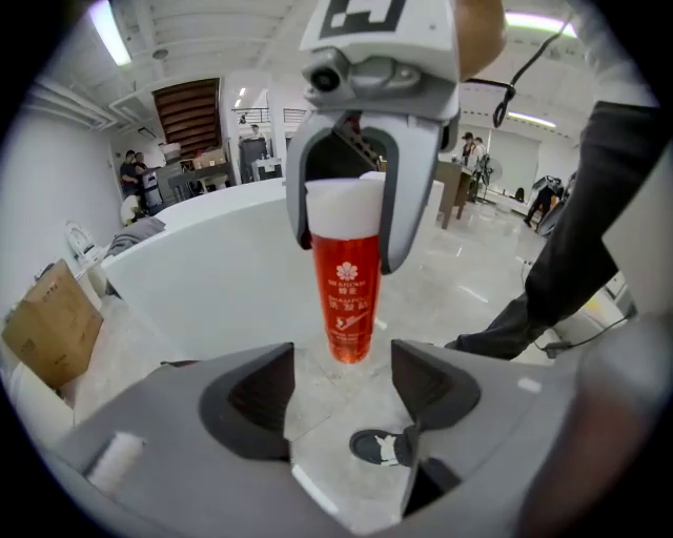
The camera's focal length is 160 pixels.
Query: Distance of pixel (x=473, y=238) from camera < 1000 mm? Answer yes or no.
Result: no
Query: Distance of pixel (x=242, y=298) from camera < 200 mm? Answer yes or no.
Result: no
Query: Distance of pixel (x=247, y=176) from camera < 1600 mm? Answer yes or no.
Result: no
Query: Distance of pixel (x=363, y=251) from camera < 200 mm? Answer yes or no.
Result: yes
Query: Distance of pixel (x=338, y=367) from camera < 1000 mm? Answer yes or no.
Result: yes
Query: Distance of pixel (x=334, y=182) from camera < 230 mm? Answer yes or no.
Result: yes
